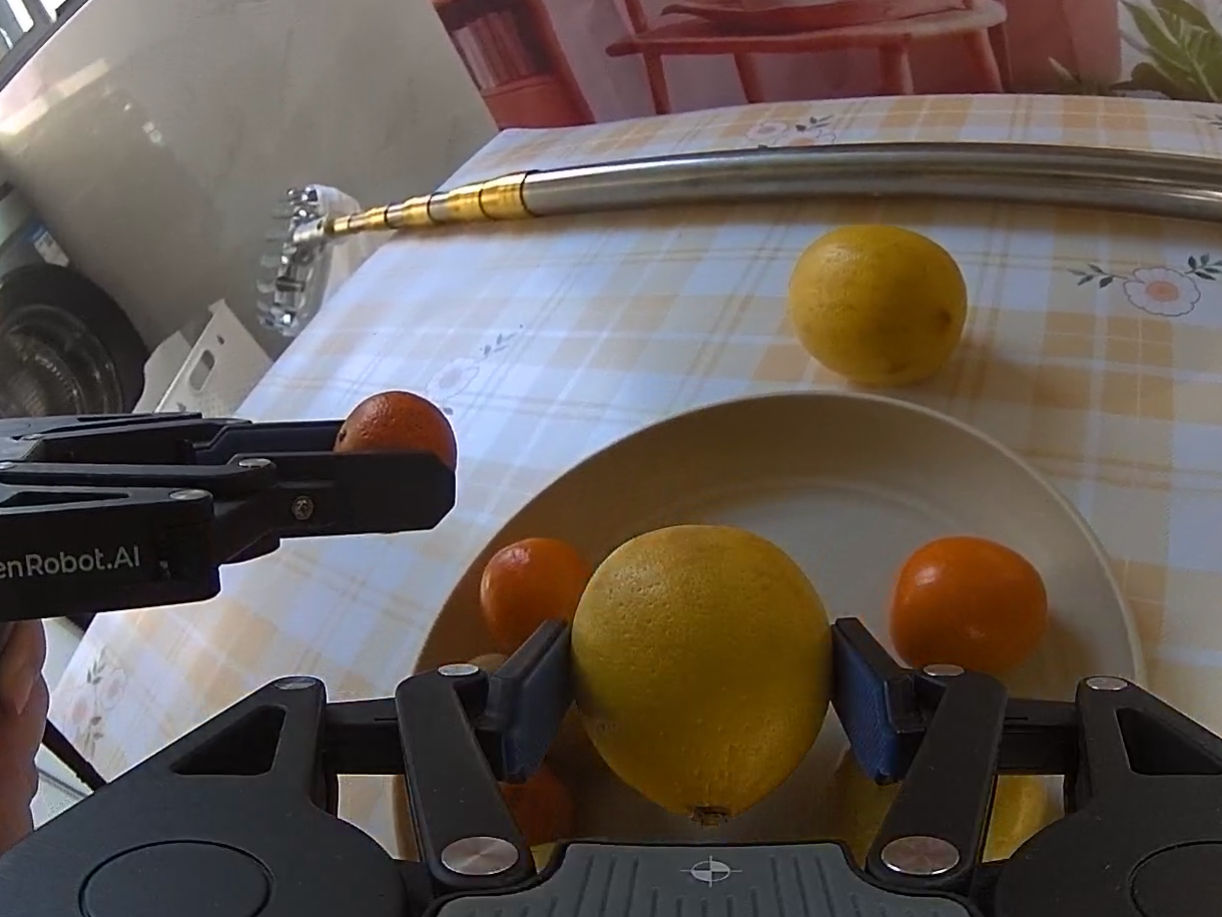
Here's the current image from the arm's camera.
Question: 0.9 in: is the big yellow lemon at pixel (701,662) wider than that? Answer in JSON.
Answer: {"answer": true}

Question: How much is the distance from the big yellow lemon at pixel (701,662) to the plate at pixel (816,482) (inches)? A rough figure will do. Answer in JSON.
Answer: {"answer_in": 5}

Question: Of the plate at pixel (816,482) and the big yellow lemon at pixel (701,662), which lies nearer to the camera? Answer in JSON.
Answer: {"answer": "big yellow lemon"}

